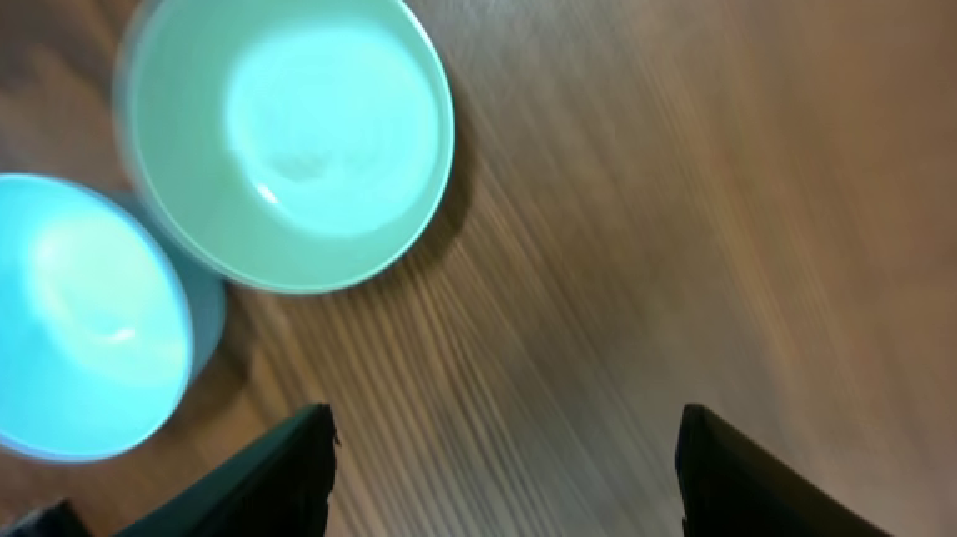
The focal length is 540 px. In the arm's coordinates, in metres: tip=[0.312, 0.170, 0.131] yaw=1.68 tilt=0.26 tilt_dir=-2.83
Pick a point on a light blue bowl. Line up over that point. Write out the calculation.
Light blue bowl: pixel (84, 336)
Spot straight below the gripper: (526, 248)
Error right in the image ≈ -0.211 m
Error up in the image ≈ -0.046 m
Image right, in the arm's axes = (cos(yaw), sin(yaw)) = (cos(1.68), sin(1.68)) = (-0.109, 0.994)
Image up, in the arm's axes = (-sin(yaw), cos(yaw)) = (-0.994, -0.109)
Move = error right × image right + error up × image up = -0.211 × (-0.109, 0.994) + (-0.046) × (-0.994, -0.109) = (0.069, -0.205) m
Goal = tip + move = (0.312, 0.170) + (0.069, -0.205) = (0.381, -0.035) m
Distance to move = √(0.069² + (-0.205)²) = 0.216 m
Lined up before moving (within 0.02 m)? 0.216 ≥ 0.02, so no
